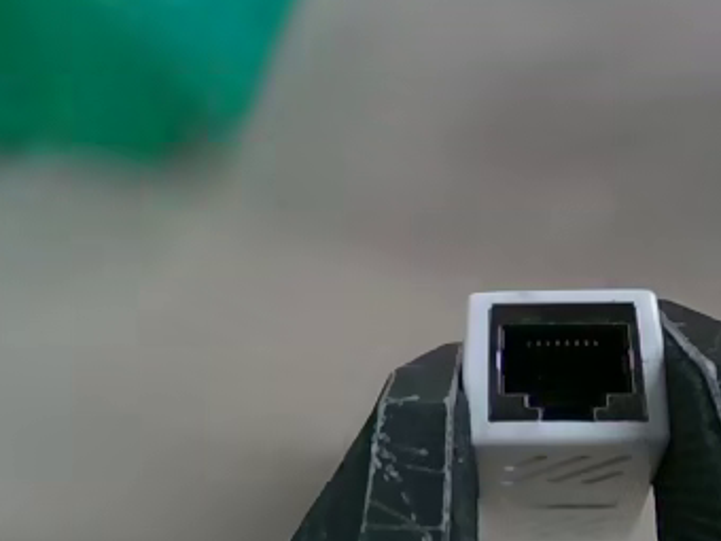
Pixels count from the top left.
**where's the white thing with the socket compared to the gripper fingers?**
it's held between the two dark fingers.

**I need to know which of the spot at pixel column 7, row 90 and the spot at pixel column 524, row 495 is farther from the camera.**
The spot at pixel column 7, row 90.

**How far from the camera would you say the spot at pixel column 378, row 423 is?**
0.075 m.

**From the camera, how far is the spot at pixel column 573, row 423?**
0.080 m.

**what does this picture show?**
a dark, scuffed gripper is holding a white block with an ethernet-style socket facing the camera, over a blurry greyish surface with something green in the corner.

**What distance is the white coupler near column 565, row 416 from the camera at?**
0.081 m.

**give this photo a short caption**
a white network connector gripped in worn black robot fingers.

